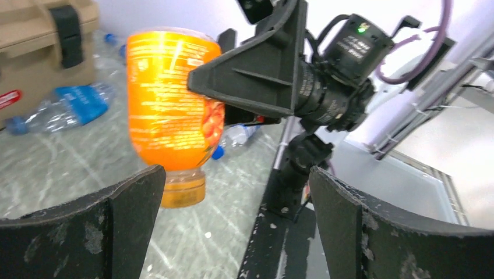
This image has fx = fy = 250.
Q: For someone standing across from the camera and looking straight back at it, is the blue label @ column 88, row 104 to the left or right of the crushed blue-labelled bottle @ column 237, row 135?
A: right
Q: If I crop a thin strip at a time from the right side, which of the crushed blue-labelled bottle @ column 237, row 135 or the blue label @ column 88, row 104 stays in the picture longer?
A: the blue label
